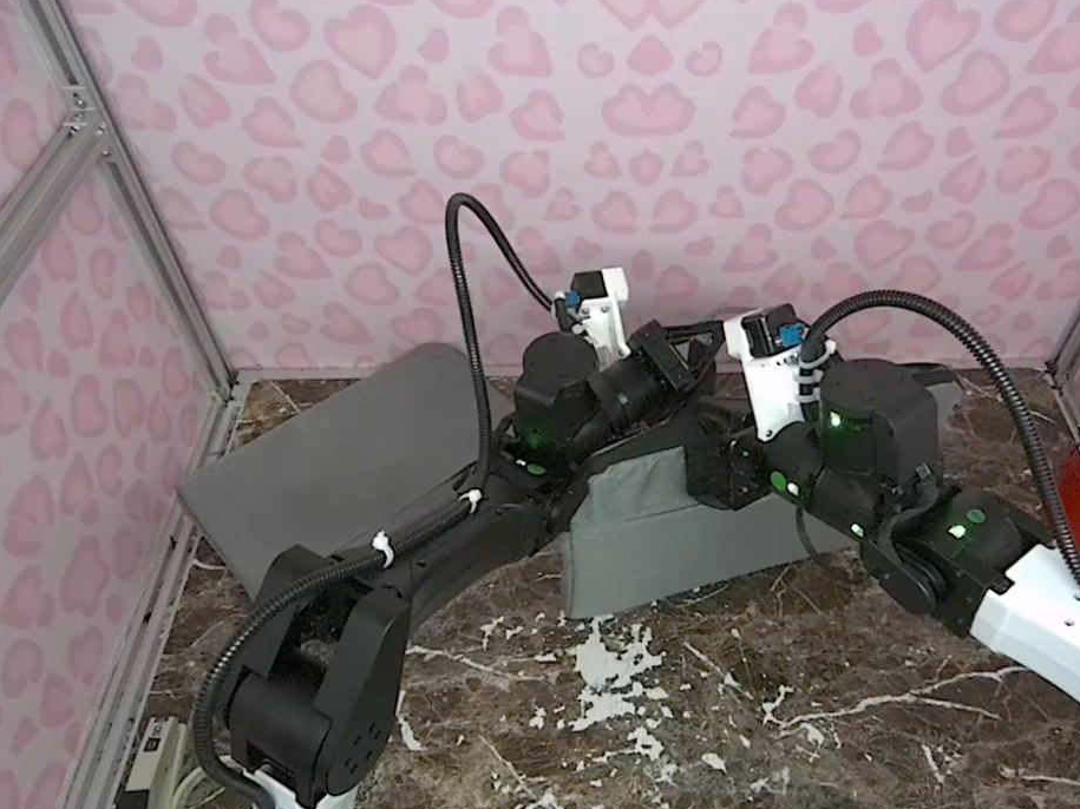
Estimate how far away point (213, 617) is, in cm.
100.5
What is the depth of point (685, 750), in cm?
89.5
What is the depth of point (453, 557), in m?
0.595
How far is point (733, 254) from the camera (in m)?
1.139
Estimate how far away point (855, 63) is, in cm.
94.9
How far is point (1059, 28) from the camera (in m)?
0.919
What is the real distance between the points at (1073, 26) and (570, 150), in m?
0.545
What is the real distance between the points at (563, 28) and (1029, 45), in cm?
49.1
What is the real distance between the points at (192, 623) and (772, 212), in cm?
83.4
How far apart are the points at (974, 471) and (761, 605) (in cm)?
35.1
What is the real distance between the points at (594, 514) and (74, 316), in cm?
62.4
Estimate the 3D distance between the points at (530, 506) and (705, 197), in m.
0.561
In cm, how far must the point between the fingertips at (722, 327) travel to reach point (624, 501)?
19.1
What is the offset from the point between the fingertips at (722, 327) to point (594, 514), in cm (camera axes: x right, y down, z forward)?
-12.0, 17.3, -3.8
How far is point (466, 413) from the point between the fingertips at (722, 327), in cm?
26.9
